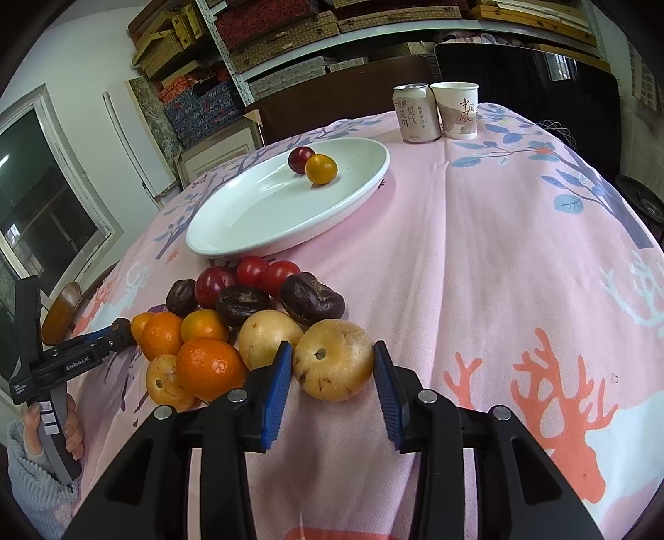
[request] Distance from the surface at [452, 227] to the surface at [144, 152]?
[reply] 166.6 centimetres.
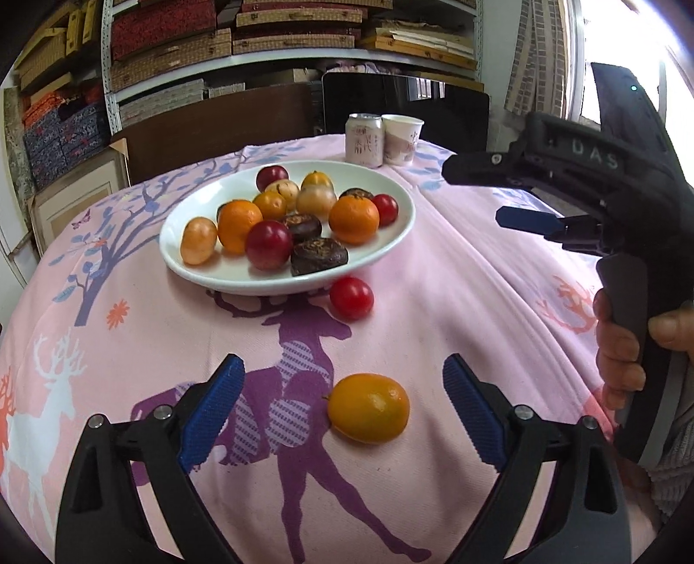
[request] Distance from the surface at [478, 220] to the surface at [123, 251]?
[reply] 44.0 centimetres.
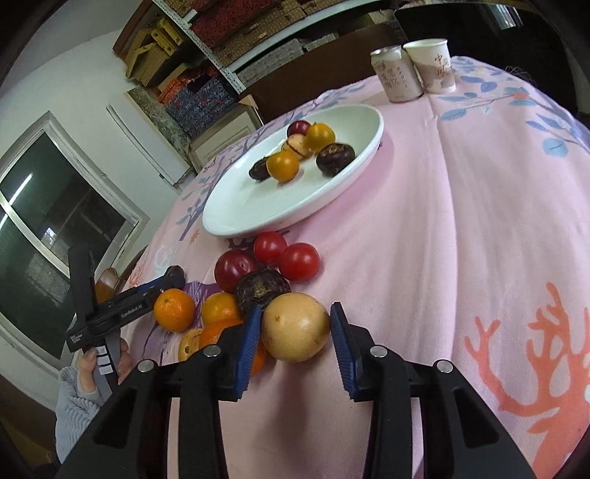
[request] Distance from the surface at [380, 234] to the surface at [289, 230]?
[reply] 9.2 centimetres.
